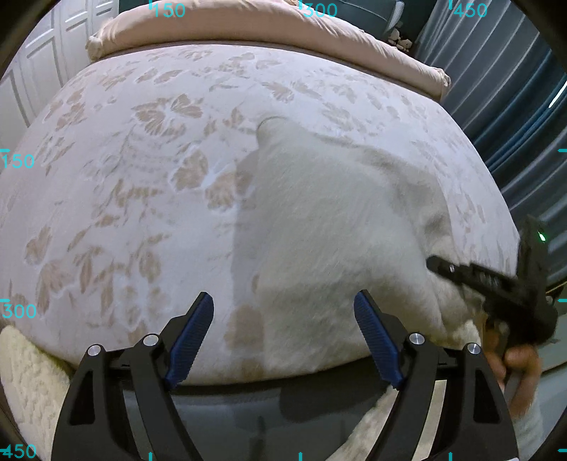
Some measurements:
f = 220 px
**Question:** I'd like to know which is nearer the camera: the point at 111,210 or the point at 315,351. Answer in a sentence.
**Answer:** Looking at the point at 111,210 and the point at 315,351, the camera sits closer to the point at 315,351.

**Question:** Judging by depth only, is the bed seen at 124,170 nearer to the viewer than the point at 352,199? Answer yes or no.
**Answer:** No

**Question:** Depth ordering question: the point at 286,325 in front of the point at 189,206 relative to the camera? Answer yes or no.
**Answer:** Yes

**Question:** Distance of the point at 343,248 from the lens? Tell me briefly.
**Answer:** The point at 343,248 is at a depth of 16.6 centimeters.

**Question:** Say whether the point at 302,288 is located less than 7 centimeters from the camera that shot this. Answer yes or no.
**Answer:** No

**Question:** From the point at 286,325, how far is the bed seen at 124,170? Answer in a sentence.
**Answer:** From the point at 286,325 to the bed seen at 124,170 it is 26.8 centimeters.

